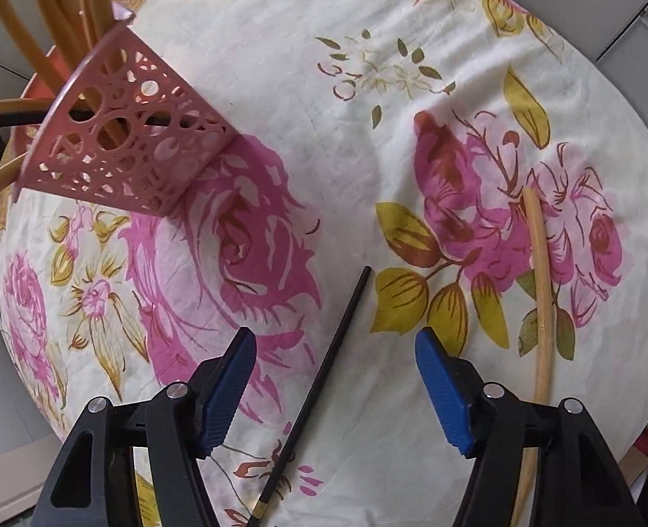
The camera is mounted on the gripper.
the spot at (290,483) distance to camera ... 14cm
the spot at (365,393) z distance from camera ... 13cm
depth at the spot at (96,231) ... 17cm
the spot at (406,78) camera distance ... 13cm
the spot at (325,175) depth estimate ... 14cm
